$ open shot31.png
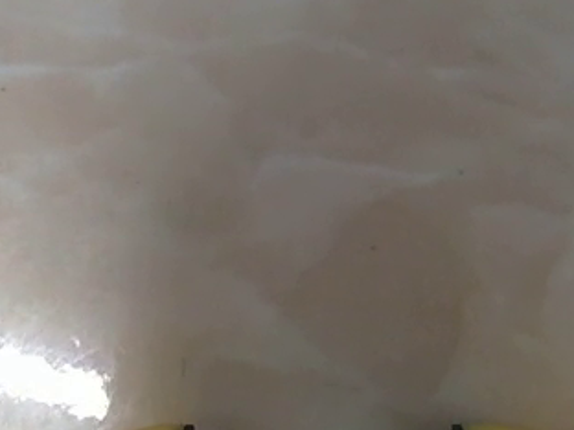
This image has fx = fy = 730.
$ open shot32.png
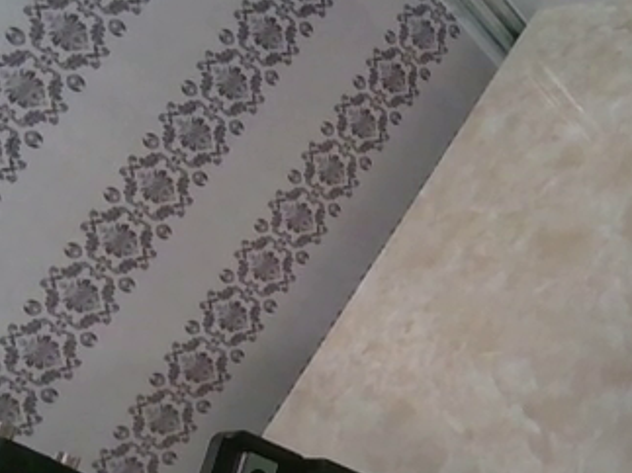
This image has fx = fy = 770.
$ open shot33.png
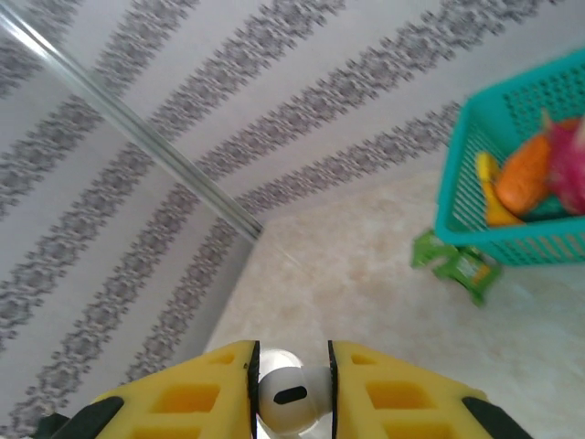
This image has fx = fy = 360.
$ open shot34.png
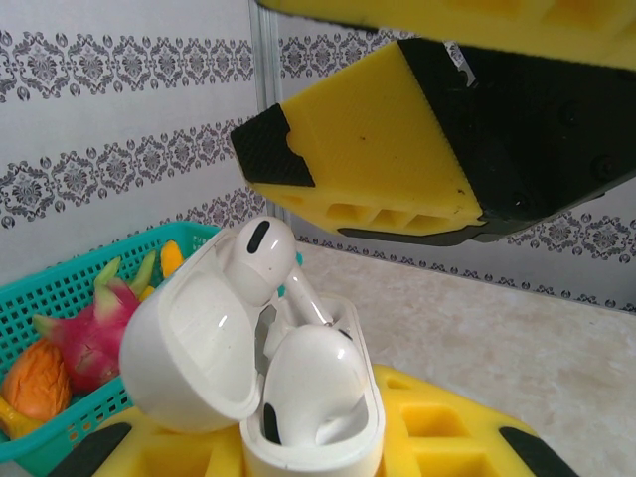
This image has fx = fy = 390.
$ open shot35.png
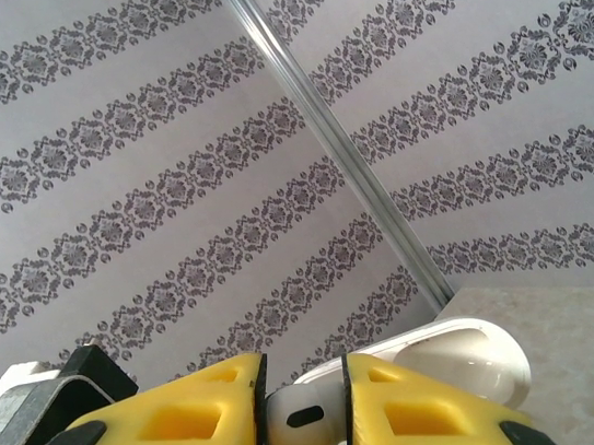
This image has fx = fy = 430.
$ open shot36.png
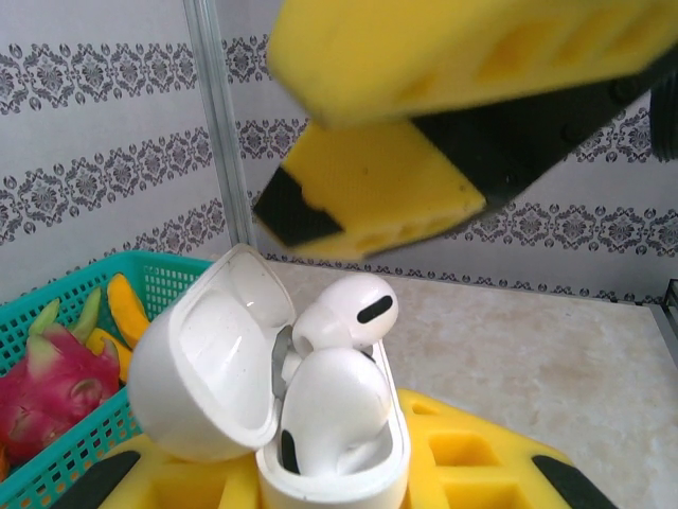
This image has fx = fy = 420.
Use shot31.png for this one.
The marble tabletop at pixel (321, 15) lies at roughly 8.1 cm from the camera.
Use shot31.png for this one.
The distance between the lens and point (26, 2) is 8.5 cm.
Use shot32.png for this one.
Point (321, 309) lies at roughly 80.8 cm from the camera.
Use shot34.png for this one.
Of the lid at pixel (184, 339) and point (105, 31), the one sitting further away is point (105, 31).
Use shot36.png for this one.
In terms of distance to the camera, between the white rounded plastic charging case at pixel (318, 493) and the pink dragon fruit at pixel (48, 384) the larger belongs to the pink dragon fruit.
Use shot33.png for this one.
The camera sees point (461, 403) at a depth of 6.1 cm.
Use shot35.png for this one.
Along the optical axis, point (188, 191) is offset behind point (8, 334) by 13.0 cm.
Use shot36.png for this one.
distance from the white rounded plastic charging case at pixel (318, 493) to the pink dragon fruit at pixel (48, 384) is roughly 39.4 cm
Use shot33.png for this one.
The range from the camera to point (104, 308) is 68.9 cm.
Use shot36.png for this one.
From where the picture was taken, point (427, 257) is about 72.6 cm away.
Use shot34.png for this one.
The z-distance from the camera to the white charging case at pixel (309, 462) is 5.7 cm.
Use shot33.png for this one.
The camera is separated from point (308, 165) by 73.2 cm.
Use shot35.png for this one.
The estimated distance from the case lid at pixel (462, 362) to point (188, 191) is 66.1 cm.
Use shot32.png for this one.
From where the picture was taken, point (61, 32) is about 67.2 cm away.
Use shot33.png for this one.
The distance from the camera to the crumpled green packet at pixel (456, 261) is 45.5 cm.
